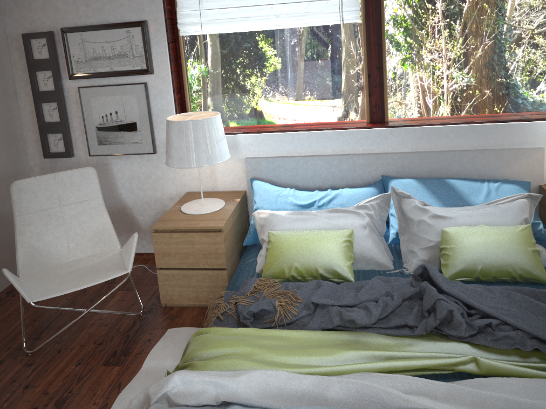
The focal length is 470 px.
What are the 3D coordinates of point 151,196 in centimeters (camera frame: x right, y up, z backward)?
(-87, 6, -343)

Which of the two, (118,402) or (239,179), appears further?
(239,179)

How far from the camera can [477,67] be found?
290 cm

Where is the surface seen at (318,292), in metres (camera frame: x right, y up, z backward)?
(0.20, -0.37, -2.13)

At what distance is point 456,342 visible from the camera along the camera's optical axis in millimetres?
1853

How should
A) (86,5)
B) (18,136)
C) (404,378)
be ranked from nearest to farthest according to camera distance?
1. (404,378)
2. (86,5)
3. (18,136)

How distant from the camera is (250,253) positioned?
9.53 ft

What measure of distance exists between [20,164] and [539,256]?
10.9 feet

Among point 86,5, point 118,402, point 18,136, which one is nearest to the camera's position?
point 118,402

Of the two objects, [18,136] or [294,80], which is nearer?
[294,80]

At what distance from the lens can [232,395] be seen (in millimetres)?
1712

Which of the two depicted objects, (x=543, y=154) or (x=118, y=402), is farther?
(x=543, y=154)

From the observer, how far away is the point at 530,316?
1848mm

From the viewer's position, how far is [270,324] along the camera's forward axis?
2113 mm

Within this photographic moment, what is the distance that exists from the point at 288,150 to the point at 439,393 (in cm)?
181

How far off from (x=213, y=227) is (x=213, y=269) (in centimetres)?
26

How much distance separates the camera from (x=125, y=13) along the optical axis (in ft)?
9.80

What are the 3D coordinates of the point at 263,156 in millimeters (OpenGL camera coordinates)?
(-68, 328, -3188)

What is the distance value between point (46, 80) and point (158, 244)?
149 cm

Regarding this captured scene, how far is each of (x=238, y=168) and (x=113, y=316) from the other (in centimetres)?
118

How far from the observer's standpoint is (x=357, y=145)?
306cm

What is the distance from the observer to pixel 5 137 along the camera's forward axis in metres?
3.24

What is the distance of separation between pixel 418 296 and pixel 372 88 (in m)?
1.51
